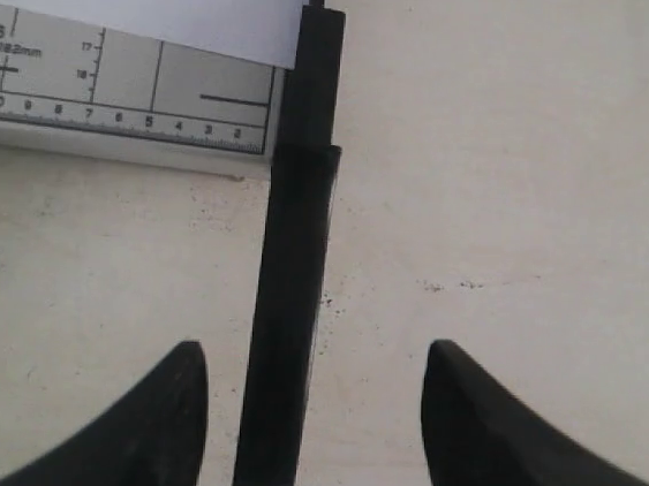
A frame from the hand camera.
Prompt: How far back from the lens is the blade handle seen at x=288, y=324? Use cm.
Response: It's 9.9 cm away.

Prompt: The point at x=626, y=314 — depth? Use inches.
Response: Maybe 9.5 in.

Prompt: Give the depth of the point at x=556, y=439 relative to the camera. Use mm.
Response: Maybe 82 mm.

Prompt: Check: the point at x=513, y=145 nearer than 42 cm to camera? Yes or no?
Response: yes

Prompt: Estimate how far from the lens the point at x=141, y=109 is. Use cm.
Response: Roughly 20.2 cm.

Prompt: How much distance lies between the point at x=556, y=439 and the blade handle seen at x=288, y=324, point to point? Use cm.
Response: I'd say 4.5 cm.

